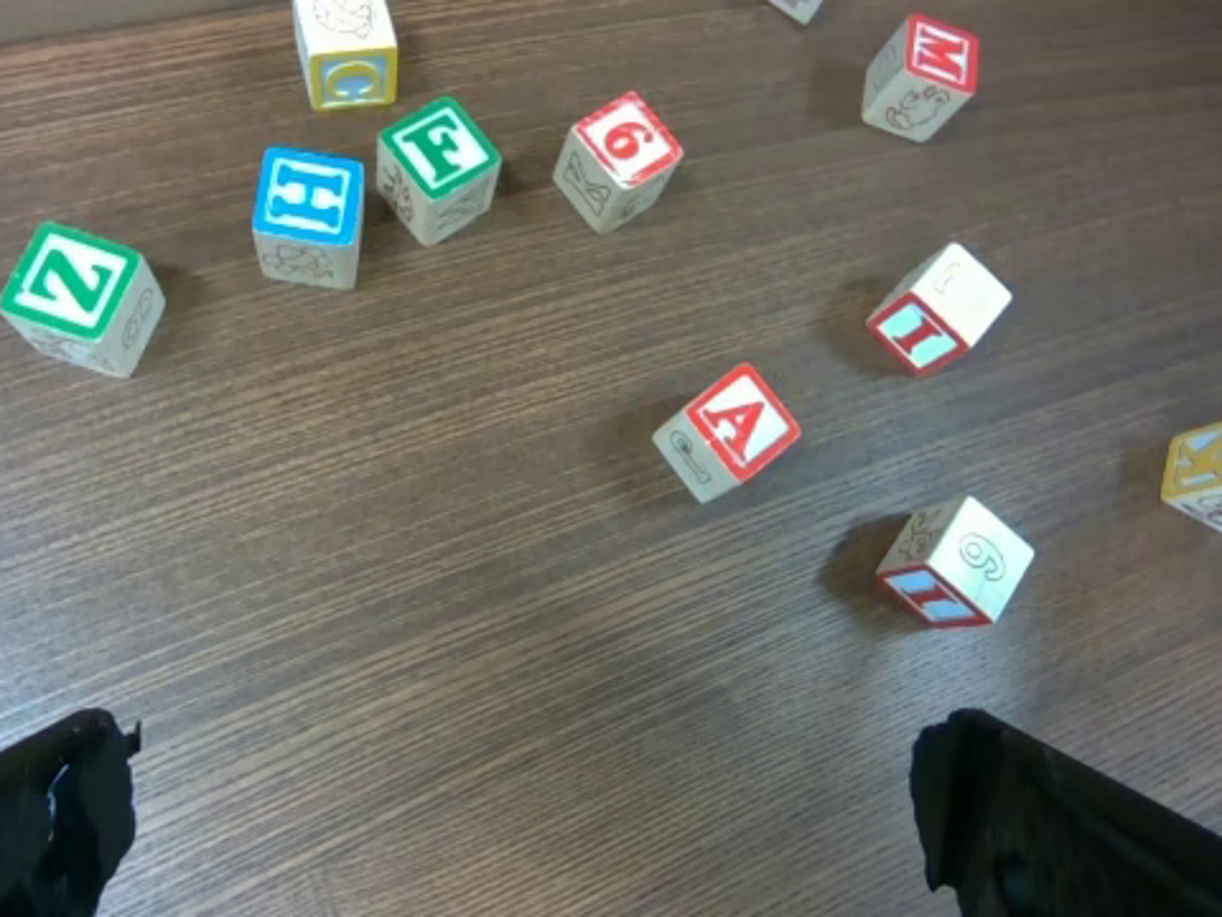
the green-faced cube at (x=439, y=154) measured width ... 3.9 cm
estimated depth of the red-faced cube at (x=619, y=154) ... 27.2 cm
the green-faced cube at (x=439, y=154) observed depth ... 25.8 cm
